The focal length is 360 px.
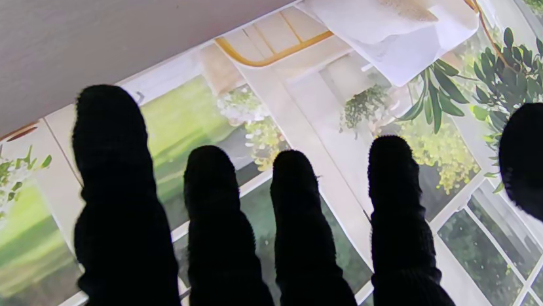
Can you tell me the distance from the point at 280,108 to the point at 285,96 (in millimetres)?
22

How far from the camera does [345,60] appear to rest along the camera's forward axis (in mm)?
575

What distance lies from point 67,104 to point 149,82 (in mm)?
105

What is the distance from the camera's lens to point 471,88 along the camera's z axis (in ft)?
2.161

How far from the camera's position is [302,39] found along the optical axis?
1.872 ft

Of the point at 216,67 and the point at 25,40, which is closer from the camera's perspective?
the point at 25,40

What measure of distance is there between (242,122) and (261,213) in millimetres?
133

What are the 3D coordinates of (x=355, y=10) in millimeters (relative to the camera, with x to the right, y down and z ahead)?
(148, -248, 601)

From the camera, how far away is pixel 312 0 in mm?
592

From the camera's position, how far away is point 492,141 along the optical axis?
648 millimetres

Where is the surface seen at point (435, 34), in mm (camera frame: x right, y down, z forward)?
(304, -221, 630)

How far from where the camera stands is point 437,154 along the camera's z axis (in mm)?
599

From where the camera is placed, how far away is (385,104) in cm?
57.7

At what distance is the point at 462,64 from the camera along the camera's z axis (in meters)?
0.658

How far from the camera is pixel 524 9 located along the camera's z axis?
852 mm

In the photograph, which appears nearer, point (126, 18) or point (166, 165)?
point (126, 18)

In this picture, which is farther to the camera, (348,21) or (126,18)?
(348,21)

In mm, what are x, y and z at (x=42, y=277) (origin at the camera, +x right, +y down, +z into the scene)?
(-272, 148, 459)

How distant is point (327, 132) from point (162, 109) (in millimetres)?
243

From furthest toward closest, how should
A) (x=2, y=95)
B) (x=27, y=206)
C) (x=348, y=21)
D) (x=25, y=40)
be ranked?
(x=348, y=21) → (x=27, y=206) → (x=2, y=95) → (x=25, y=40)

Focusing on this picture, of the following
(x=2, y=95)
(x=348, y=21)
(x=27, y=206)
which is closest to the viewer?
(x=2, y=95)

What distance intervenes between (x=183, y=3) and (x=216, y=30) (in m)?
0.124

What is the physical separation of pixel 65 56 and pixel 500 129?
725 millimetres
